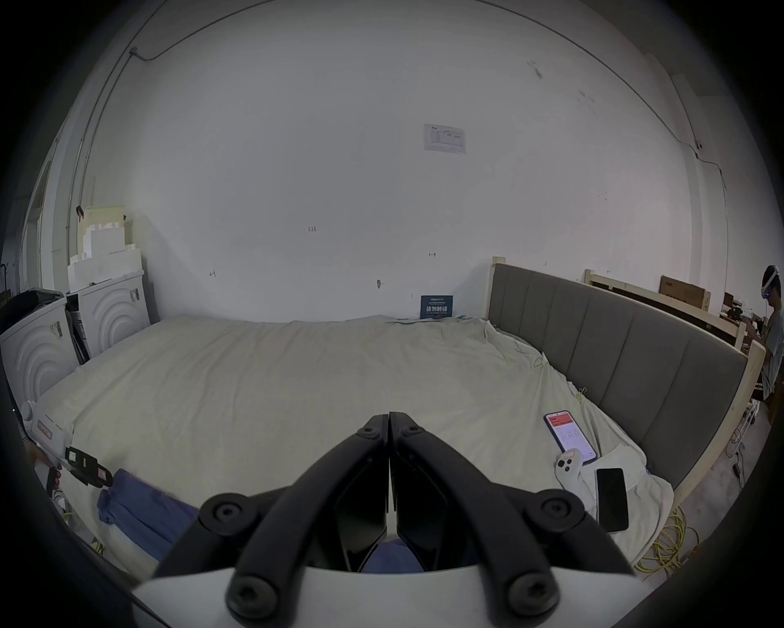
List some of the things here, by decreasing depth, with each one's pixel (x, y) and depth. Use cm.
dark blue sign: [432, 307], 123.0 cm
white paper notice: [442, 138], 96.4 cm
white cloth: [197, 409], 42.5 cm
white smartphone: [569, 435], 37.7 cm

